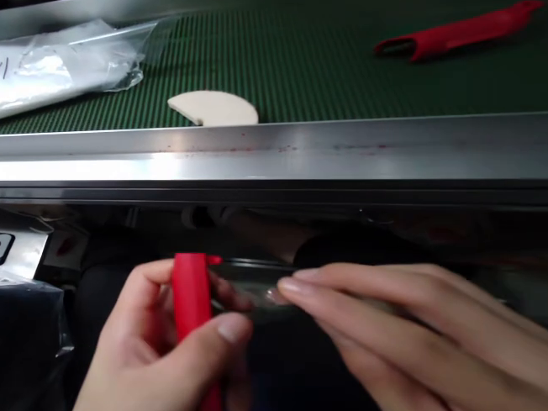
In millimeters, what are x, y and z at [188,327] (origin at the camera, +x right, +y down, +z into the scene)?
(-40, 81, 133)

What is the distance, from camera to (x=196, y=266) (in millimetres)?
136

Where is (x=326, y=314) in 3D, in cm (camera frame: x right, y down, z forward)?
(1.8, 5.7, 12.8)

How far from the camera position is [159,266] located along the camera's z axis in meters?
0.144

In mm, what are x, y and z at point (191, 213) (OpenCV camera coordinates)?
(-196, 29, 673)

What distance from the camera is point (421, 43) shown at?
304 mm

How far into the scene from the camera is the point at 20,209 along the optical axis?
0.275m

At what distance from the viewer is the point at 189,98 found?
0.813 feet

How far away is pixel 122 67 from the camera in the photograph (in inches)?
9.77

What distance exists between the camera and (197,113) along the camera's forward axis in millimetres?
245

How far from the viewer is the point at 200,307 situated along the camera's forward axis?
0.134 m

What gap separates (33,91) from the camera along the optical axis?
0.691 ft
